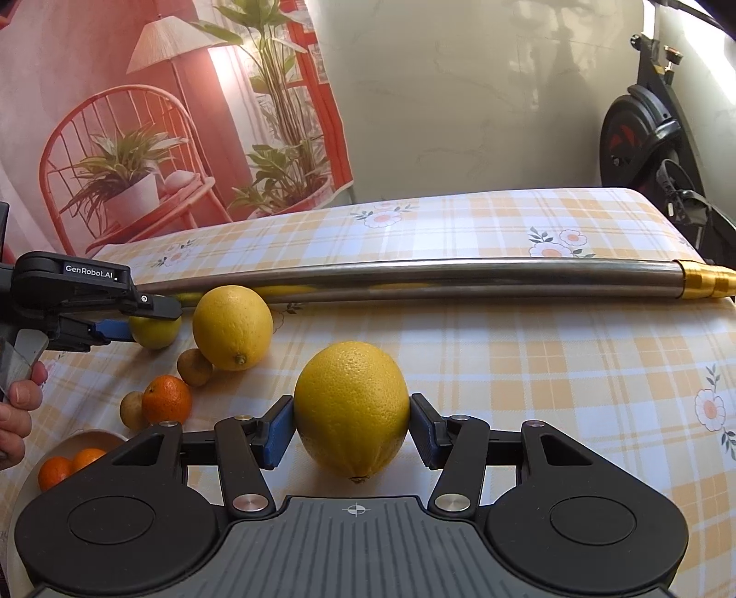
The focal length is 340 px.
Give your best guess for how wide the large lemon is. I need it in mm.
42

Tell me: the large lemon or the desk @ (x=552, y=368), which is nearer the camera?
large lemon

